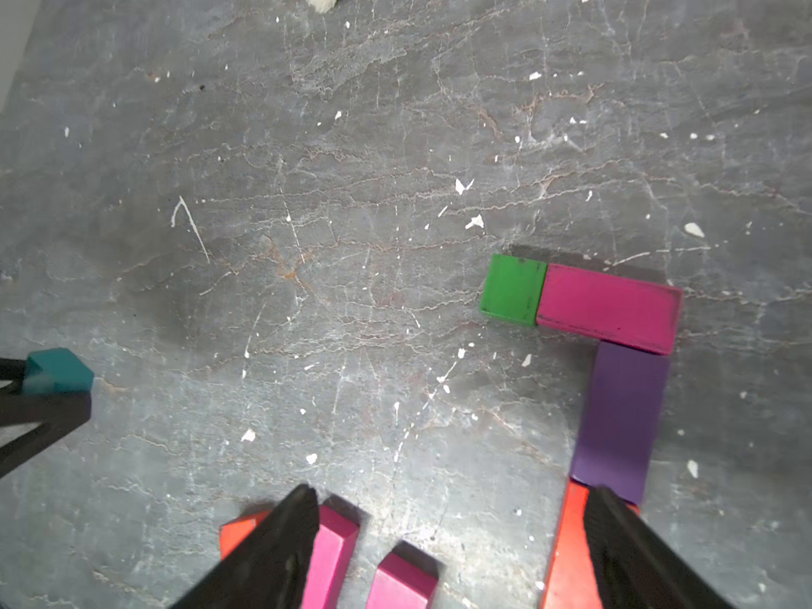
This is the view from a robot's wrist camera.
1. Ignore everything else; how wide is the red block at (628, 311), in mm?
28 mm
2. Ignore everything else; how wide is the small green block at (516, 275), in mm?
29 mm
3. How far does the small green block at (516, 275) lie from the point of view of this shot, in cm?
Maybe 17.5 cm.
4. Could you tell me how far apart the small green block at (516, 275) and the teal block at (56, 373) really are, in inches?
Around 9.4 in, point to point.
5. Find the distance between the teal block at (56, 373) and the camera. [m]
0.173 m from the camera.
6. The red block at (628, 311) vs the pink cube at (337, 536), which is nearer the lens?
The red block is nearer the lens.
